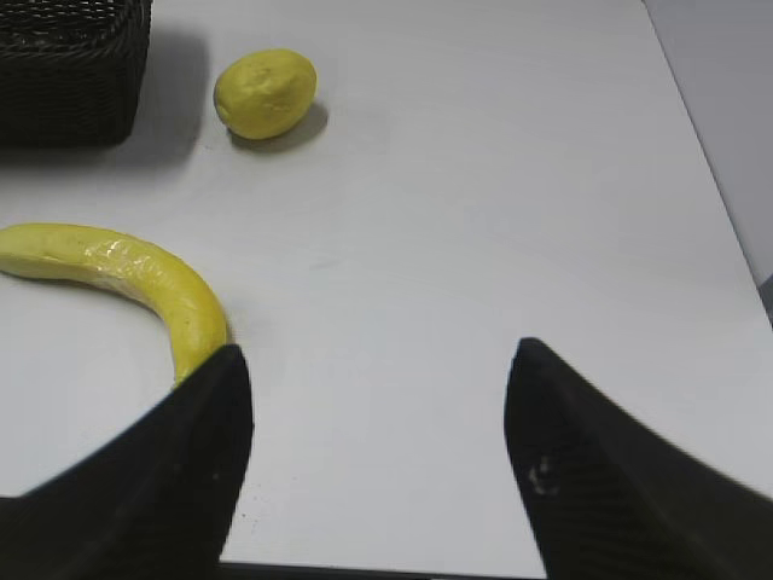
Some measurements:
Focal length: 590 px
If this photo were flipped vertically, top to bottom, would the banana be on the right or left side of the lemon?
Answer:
Left
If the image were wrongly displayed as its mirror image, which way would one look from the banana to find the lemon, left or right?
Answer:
Left
